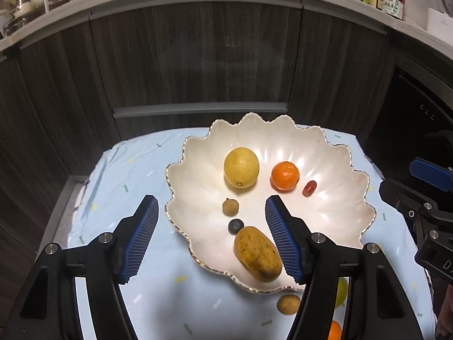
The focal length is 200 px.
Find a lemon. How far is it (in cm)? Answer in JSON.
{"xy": [240, 165], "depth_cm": 27.5}
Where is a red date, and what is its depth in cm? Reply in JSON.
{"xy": [309, 187], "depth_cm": 28.3}
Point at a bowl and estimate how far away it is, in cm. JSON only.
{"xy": [337, 211], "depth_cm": 24.9}
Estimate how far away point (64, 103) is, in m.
0.575
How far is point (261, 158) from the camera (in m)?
0.344
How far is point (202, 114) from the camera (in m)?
0.626
